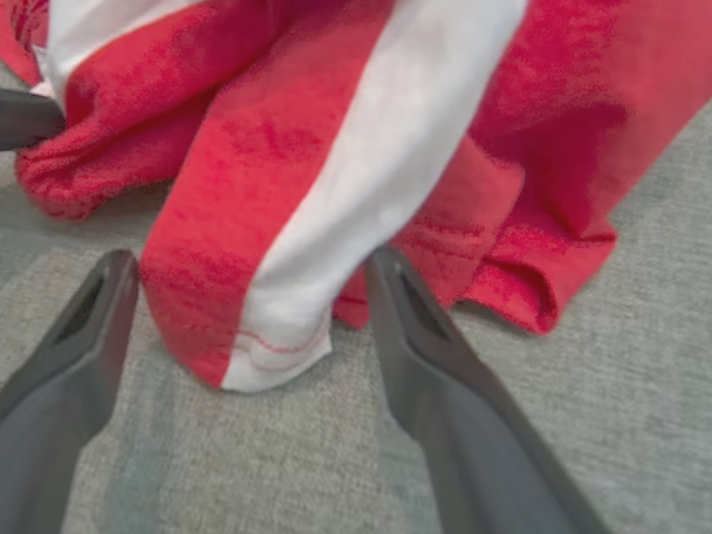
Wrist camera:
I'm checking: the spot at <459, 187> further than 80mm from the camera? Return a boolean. True
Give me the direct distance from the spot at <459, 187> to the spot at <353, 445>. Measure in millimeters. 52mm
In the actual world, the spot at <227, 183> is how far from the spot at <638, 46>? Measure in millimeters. 69mm
